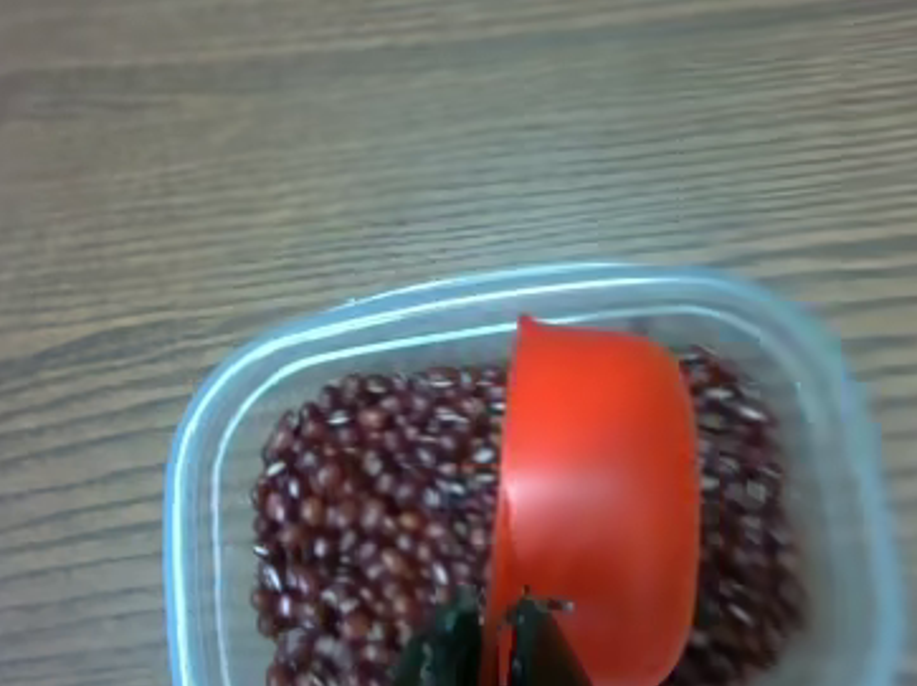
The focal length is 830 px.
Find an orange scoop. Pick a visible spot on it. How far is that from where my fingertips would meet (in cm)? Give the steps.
Where the fingertips would meet: at (508, 649), depth ≈ 9.5 cm
Orange scoop: at (599, 456), depth ≈ 12.0 cm
Ahead = object depth - fingertip depth = 12.0 - 9.5 = 2.5 cm
Right of the fingertips ≈ 1.3 cm
Down from the fingertips ≈ -1.9 cm
Straight-line distance = √(ahead² + right² + down²) = √(2.5² + 1.3² + (-1.9)²) = 3.4 cm
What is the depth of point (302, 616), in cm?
20.2
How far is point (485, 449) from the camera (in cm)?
21.8
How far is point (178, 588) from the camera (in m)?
0.181
